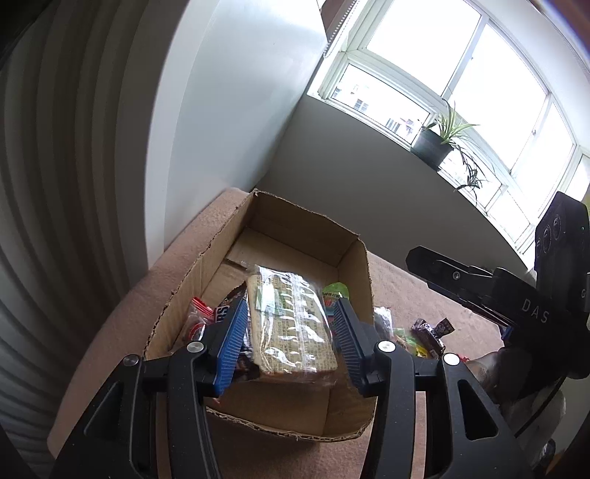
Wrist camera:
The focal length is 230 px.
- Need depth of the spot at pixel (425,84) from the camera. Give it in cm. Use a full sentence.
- The depth of the spot at pixel (425,84) is 100.6 centimetres.
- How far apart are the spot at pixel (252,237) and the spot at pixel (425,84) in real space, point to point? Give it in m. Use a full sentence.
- The spot at pixel (252,237) and the spot at pixel (425,84) are 1.559 metres apart.
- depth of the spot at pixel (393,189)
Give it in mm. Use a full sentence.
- Looking through the camera, the spot at pixel (393,189) is about 753 millimetres away.
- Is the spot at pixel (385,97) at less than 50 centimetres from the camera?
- nope
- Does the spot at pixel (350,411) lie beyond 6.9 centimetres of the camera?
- yep
